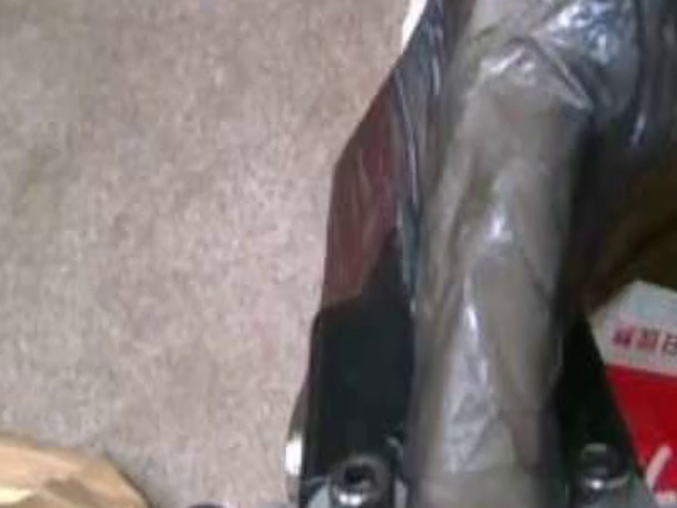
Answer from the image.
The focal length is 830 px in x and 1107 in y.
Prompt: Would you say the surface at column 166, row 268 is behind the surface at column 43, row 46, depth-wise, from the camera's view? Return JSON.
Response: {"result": false}

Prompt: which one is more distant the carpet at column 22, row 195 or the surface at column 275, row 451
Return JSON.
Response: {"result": "carpet at column 22, row 195"}

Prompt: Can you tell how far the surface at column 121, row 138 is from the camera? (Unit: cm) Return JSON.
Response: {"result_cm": 72.1}

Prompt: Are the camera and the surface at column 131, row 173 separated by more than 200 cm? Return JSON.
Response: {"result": false}

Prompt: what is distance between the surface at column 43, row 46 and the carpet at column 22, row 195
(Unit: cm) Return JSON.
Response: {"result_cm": 14.0}

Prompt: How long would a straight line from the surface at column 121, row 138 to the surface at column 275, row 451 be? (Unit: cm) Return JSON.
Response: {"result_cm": 27.6}

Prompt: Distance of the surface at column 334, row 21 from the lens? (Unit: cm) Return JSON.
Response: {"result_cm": 75.3}

